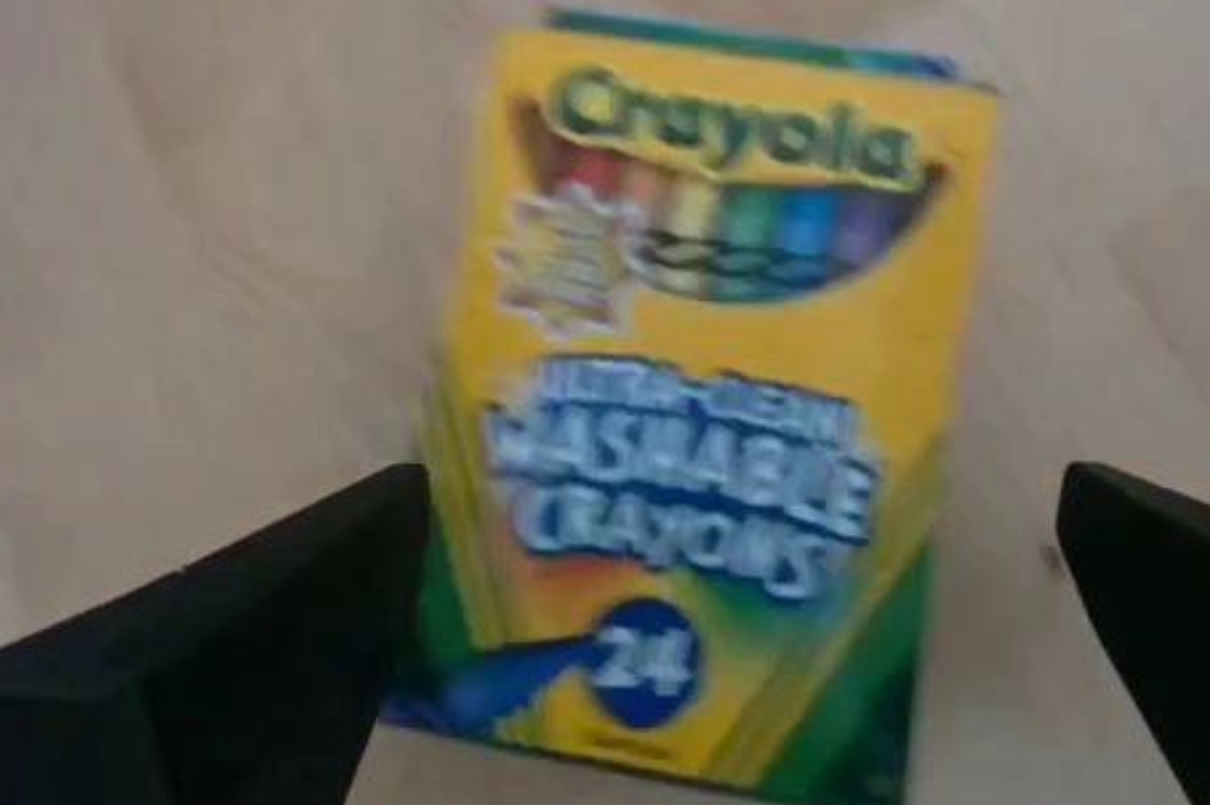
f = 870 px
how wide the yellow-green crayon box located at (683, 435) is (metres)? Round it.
0.07 metres
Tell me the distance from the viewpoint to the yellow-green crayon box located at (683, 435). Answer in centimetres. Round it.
12 centimetres
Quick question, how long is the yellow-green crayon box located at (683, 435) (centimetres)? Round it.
10 centimetres
